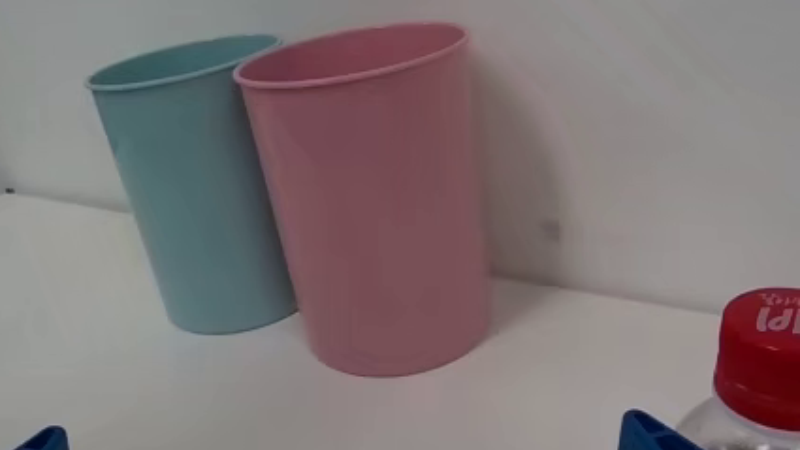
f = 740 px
(1) Would a ruler show the pink bin located at column 371, row 174 as wider than 30 centimetres?
(A) No
(B) Yes
Solution: A
(2) What is the true length of the pink bin located at column 371, row 174, not its size in pixels?
(A) 6 centimetres
(B) 13 centimetres
(C) 56 centimetres
(D) 26 centimetres
Solution: D
(3) the tall round light blue bin located at column 187, row 157 or the pink bin located at column 371, row 174 nearer to camera
(A) the tall round light blue bin
(B) the pink bin
Solution: B
